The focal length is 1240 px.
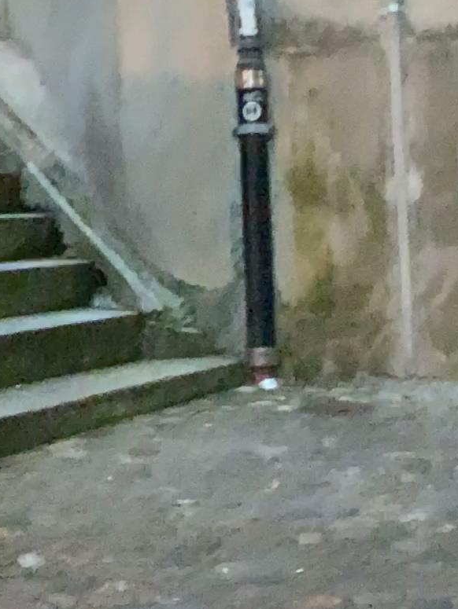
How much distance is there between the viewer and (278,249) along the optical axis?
4656 mm

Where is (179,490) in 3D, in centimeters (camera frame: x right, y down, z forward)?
(-13, 48, 323)

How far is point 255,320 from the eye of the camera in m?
4.63

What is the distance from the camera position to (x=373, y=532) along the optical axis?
2.85 m

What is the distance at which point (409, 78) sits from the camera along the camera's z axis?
463 cm

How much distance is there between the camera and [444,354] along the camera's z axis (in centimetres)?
459

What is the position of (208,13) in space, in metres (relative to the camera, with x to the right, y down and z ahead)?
(-0.08, -1.12, 4.72)

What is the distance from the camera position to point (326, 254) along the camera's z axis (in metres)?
4.65

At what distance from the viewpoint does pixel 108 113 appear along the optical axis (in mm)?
4893

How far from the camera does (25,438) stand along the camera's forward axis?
3650 millimetres

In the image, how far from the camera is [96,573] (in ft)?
8.75
